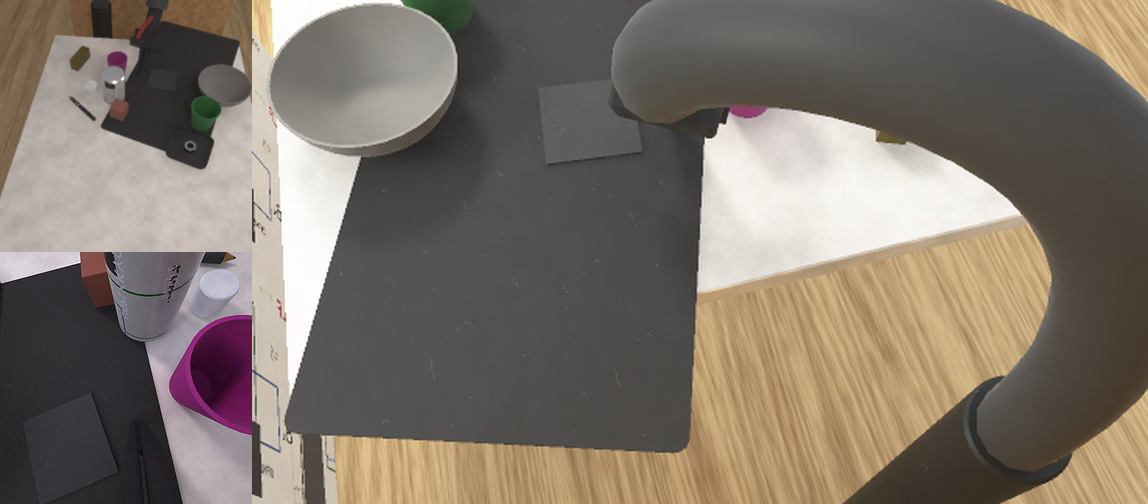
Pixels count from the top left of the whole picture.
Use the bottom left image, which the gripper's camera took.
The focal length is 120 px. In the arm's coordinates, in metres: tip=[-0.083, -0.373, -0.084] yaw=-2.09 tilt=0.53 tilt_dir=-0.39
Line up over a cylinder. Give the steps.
Cylinder: pixel (214, 293)
Going straight down, the gripper lands at: (137, 422)
Gap right in the picture: about 0.088 m
Gap up in the picture: about 0.140 m
Picture right, in the arm's axes = (cos(yaw), sin(yaw)) = (cos(-2.09), sin(-2.09)) = (-0.496, -0.868)
Picture up, in the arm's axes = (-sin(yaw), cos(yaw)) = (0.868, -0.496)
Move = gap right * picture right + gap up * picture up = 0.088 * (-0.496, -0.868) + 0.140 * (0.868, -0.496) = (0.078, -0.146) m
Goal = tip + move = (-0.083, -0.373) + (0.078, -0.146) = (-0.005, -0.519) m
Distance to move = sqrt(0.078^2 + (-0.146)^2) = 0.166 m
Lined up before the move (within 0.02 m)? 0.166 >= 0.02, so no
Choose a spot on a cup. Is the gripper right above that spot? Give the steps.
Cup: pixel (219, 373)
Going straight down, the gripper lands at: (137, 422)
Gap right in the picture: about 0.085 m
Gap up in the picture: about 0.052 m
Picture right, in the arm's axes = (cos(yaw), sin(yaw)) = (cos(-2.09), sin(-2.09)) = (-0.496, -0.868)
Picture up, in the arm's axes = (-sin(yaw), cos(yaw)) = (0.868, -0.496)
Move = gap right * picture right + gap up * picture up = 0.085 * (-0.496, -0.868) + 0.052 * (0.868, -0.496) = (0.003, -0.100) m
Goal = tip + move = (-0.083, -0.373) + (0.003, -0.100) = (-0.080, -0.473) m
Distance to move = sqrt(0.003^2 + (-0.100)^2) = 0.100 m
Lined up (within 0.02 m)? 0.100 >= 0.02, so no
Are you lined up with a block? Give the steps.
Block: pixel (96, 278)
Going straight down, the gripper lands at: (137, 422)
Gap right in the picture: about -0.043 m
Gap up in the picture: about 0.164 m
Picture right, in the arm's axes = (cos(yaw), sin(yaw)) = (cos(-2.09), sin(-2.09)) = (-0.496, -0.868)
Picture up, in the arm's axes = (-sin(yaw), cos(yaw)) = (0.868, -0.496)
Move = gap right * picture right + gap up * picture up = -0.043 * (-0.496, -0.868) + 0.164 * (0.868, -0.496) = (0.164, -0.044) m
Goal = tip + move = (-0.083, -0.373) + (0.164, -0.044) = (0.081, -0.417) m
Distance to move = sqrt(0.164^2 + (-0.044)^2) = 0.170 m
Lined up (within 0.02 m)? 0.170 >= 0.02, so no
